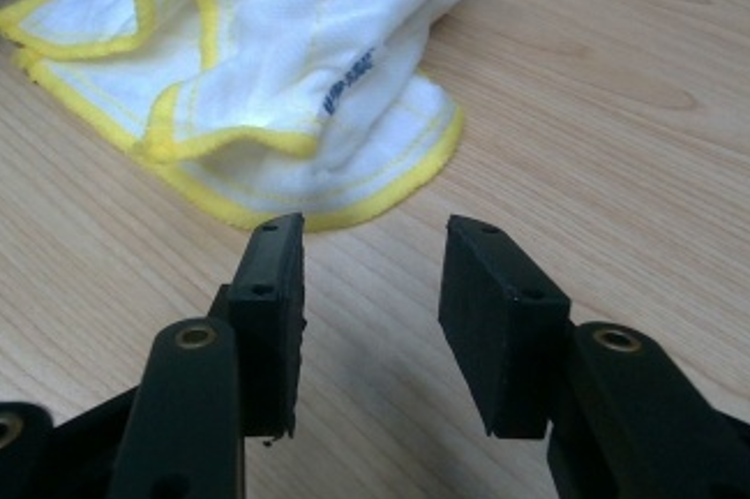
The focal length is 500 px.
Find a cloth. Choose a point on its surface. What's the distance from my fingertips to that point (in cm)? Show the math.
Where the fingertips would meet: at (363, 274), depth ≈ 11.2 cm
Cloth: at (278, 77), depth ≈ 14.7 cm
Ahead = object depth − fingertip depth = 14.7 − 11.2 = 3.5 cm
Right of the fingertips ≈ -2.2 cm
Down from the fingertips ≈ -5.5 cm
Distance = √(ahead² + right² + down²) = √(3.5² + (-2.2)² + (-5.5)²) = 6.9 cm
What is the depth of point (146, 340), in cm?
13.5
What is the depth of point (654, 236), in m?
0.149
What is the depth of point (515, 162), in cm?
16.4
